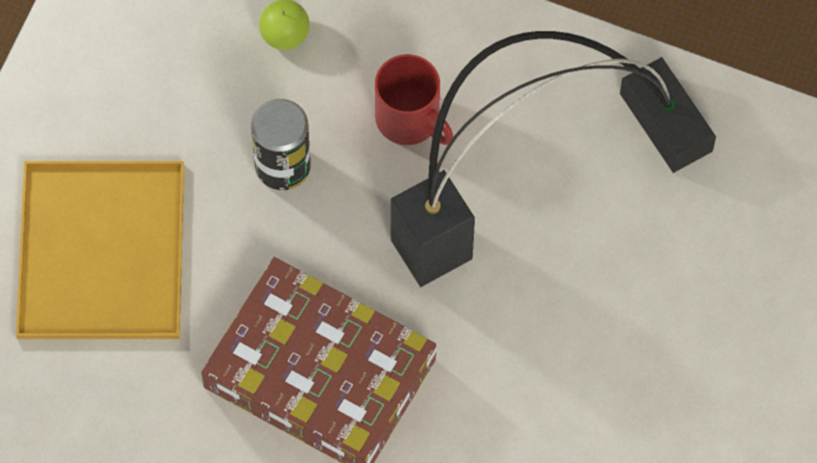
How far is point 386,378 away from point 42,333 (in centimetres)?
40.4

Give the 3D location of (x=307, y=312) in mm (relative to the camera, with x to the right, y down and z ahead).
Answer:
(-115, 92, 3639)

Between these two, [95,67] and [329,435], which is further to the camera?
[95,67]

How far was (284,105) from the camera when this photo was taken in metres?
3.665

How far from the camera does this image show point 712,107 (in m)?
3.801

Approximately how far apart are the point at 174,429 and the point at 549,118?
1.915 feet

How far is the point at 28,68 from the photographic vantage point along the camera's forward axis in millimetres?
3816

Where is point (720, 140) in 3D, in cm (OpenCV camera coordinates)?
(36.9, -10.8, 378.5)

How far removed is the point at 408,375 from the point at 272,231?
10.27 inches

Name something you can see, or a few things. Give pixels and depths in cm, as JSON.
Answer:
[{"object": "box", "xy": [319, 365], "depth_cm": 361.5}, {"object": "mug", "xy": [408, 100], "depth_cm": 379.8}]

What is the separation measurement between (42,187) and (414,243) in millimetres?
462

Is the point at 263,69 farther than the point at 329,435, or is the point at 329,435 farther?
the point at 263,69

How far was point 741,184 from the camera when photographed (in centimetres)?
376.3

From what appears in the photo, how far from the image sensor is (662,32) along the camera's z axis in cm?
466.4

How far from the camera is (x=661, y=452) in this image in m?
3.636

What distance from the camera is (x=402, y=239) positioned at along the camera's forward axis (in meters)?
3.669

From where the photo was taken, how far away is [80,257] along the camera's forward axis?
3721 millimetres
